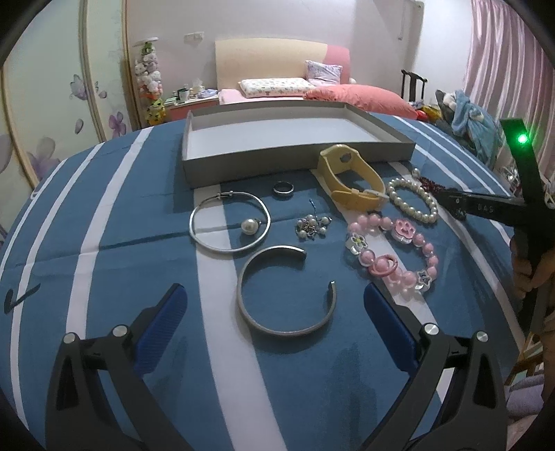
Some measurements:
Splitting the image down the middle, would the right piece hold less or more of the striped cloth near (103, 238) than the left piece?
a) less b) more

a)

If the image were mistakenly rotated 180 degrees, which side of centre would the striped cloth near (103, 238) land on, right or left?
a) left b) right

b)

